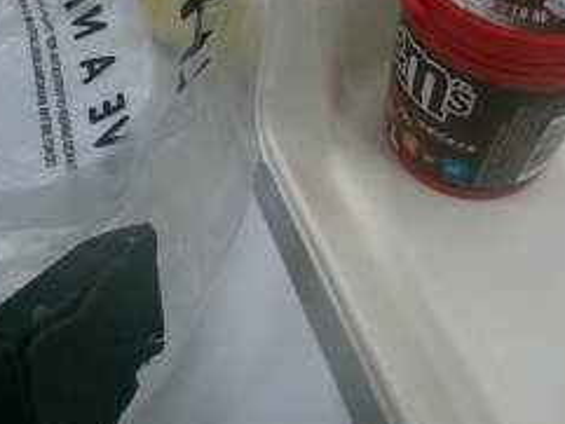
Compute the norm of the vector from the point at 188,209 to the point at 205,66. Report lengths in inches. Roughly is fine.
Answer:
~2in.
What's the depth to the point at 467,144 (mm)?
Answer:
~150mm.
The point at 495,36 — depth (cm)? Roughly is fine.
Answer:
~12cm.
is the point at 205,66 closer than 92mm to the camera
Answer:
No.
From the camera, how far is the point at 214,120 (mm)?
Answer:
~142mm.
